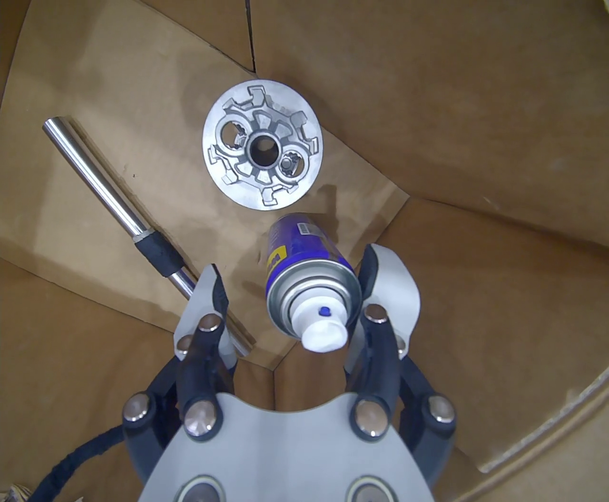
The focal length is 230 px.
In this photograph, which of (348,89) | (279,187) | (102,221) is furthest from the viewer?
(102,221)

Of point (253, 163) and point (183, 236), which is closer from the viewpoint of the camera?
point (253, 163)

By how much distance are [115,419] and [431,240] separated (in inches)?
9.20

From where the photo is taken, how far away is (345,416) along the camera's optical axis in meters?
0.064

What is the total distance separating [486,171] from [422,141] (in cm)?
2.7

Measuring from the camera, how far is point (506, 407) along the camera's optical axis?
79mm

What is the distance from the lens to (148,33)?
127 millimetres

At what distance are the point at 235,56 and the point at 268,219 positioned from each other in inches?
4.25

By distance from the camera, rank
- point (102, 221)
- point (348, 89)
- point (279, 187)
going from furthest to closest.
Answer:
point (102, 221) → point (279, 187) → point (348, 89)

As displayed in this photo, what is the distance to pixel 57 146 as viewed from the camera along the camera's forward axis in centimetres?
13.7

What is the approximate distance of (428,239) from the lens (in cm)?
14.9

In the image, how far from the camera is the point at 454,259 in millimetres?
126

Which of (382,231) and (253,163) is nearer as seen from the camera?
(253,163)

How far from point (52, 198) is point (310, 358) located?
9.46 inches

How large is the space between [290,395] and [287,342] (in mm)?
48

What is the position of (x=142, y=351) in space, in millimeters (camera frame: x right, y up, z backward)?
(-126, -80, -190)

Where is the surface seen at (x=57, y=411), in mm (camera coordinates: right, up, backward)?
(-142, -93, -129)

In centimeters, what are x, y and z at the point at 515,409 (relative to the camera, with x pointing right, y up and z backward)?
(8.0, -5.5, -7.6)

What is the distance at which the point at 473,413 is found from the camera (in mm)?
88

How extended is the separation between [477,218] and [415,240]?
0.040 meters

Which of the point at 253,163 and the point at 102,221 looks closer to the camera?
the point at 253,163

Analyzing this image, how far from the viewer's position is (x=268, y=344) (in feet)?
0.779

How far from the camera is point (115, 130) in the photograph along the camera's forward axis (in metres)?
0.148
